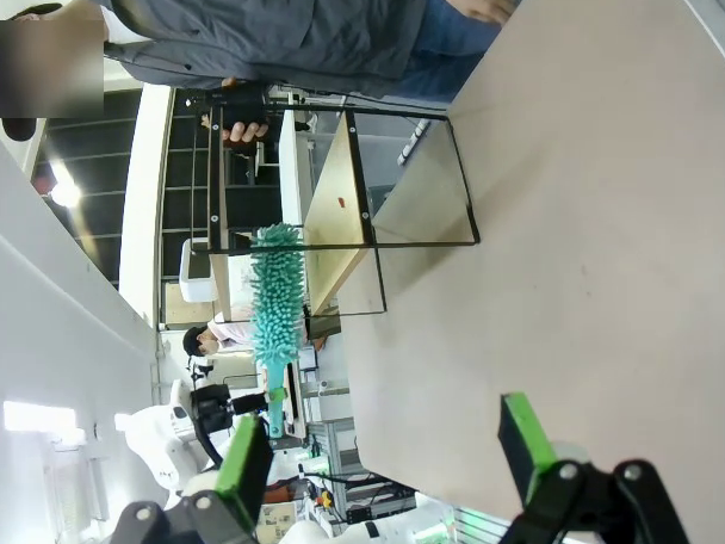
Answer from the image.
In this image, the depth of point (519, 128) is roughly 46 cm.
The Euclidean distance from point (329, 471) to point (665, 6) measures 244 cm.
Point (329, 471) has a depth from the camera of 223 cm.
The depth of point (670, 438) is 27 cm.
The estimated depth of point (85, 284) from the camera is 309 cm.
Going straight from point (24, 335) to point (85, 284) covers 112 cm.
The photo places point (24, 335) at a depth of 203 cm.
